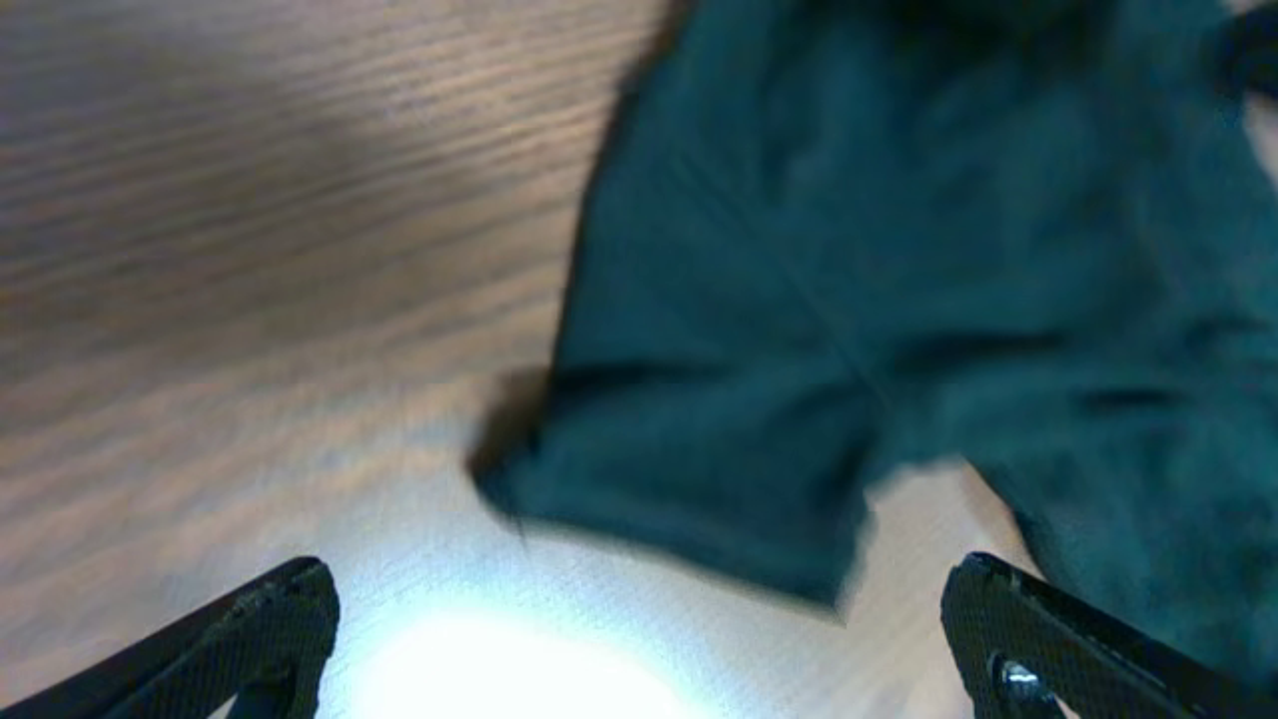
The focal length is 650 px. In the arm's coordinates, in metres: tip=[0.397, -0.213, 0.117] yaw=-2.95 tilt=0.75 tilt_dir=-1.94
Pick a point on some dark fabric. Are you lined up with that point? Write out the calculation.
Dark fabric: pixel (929, 220)
Where the gripper would land, going straight down: (466, 521)
Offset right in the picture ≈ 0.207 m
Offset up in the picture ≈ 0.133 m
Picture right, in the arm's axes = (cos(yaw), sin(yaw)) = (cos(-2.95), sin(-2.95)) = (-0.982, -0.190)
Picture up, in the arm's axes = (-sin(yaw), cos(yaw)) = (0.190, -0.982)
Move = offset right × picture right + offset up × picture up = 0.207 × (-0.982, -0.190) + 0.133 × (0.190, -0.982) = (-0.178, -0.170) m
New position = tip + move = (0.397, -0.213) + (-0.178, -0.170) = (0.219, -0.383) m
Length of the move = √((-0.178)² + (-0.170)²) = 0.246 m
Lined up (within 0.02 m)? 0.246 ≥ 0.02, so no
